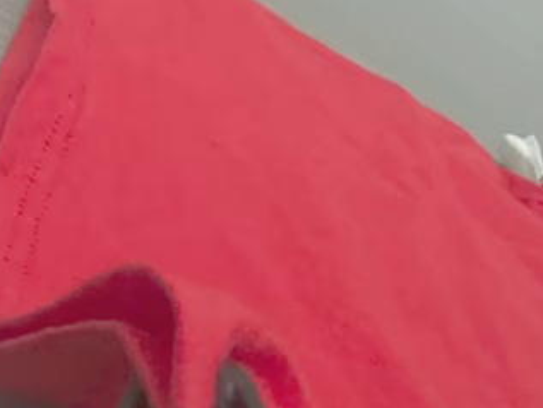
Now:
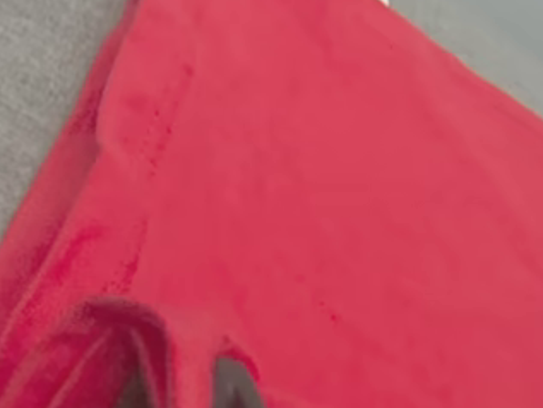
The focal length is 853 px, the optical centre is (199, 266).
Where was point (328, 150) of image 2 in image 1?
[197, 52]
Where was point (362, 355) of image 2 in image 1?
[237, 163]
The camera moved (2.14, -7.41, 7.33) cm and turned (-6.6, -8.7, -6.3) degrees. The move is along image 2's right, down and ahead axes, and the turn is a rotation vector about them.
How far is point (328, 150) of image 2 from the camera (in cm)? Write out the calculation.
Same point in image 1: (197, 52)
Lens distortion: small
Corrected for the turn = (197, 52) rotated by (6.6, 8.7, 6.3) degrees = (360, -51)
Disparity in y = -51 - 150 = -201 px
Pixels from centre = -51 - 266 = -317 px
Depth = (focal length · move down - pixels from centre · move ahead) / disparity = (853 · (-7.41) - (-317) · 7.33) / (-201) = (-6320.73 - (-2323.61)) / (-201) = -3997.12 / (-201) = 19.9 cm
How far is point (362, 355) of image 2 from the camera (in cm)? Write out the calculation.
Same point in image 1: (237, 163)
Lens distortion: small
Corrected for the turn = (237, 163) rotated by (6.6, 8.7, 6.3) degrees = (388, 71)
Disparity in y = 71 - 355 = -284 px
Pixels from centre = 71 - 266 = -195 px
Depth = (focal length · move down - pixels from centre · move ahead) / disparity = (853 · (-7.41) - (-195) · 7.33) / (-284) = (-6320.73 - (-1429.35)) / (-284) = -4891.38 / (-284) = 17.2 cm
